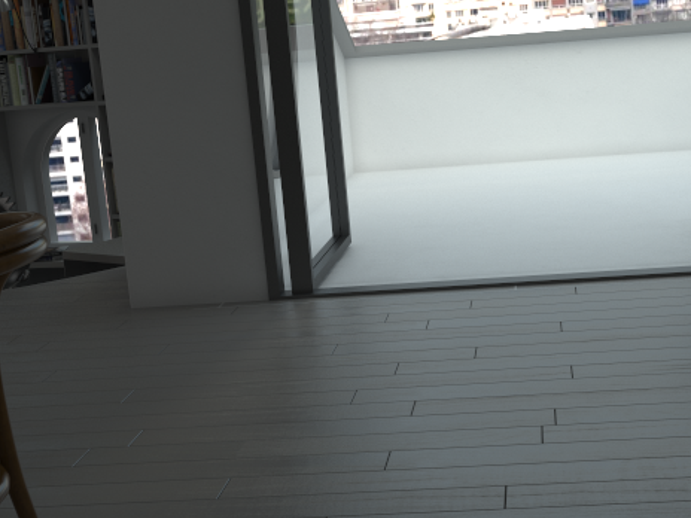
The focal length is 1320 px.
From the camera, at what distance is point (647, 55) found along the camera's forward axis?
832 centimetres

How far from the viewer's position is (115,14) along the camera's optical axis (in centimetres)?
476

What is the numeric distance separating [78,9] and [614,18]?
43.5 ft

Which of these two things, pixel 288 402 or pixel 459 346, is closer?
pixel 288 402

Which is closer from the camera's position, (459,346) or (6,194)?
(459,346)

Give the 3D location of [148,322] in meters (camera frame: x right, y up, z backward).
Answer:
(-0.69, -0.22, -4.68)

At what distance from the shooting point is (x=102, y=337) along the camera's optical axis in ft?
14.8

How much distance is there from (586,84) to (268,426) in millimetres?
5594

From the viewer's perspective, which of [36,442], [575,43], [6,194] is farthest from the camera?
[6,194]

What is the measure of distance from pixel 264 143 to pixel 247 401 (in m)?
1.43

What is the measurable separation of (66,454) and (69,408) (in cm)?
42

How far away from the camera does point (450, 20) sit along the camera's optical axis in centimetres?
2152

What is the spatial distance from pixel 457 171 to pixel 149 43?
3.80 metres

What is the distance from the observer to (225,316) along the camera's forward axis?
4.66 metres

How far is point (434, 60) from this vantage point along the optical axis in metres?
8.52

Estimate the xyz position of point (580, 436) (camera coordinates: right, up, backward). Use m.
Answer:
(0.54, -0.41, -3.01)

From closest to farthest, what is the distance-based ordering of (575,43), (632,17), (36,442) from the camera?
(36,442), (575,43), (632,17)

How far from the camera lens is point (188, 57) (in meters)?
4.75

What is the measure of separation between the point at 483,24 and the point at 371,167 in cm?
1320

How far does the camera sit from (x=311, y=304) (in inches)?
186

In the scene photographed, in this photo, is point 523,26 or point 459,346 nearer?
point 459,346

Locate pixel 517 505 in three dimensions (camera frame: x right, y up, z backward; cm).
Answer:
(35, -49, -263)

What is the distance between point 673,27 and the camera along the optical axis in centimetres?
819
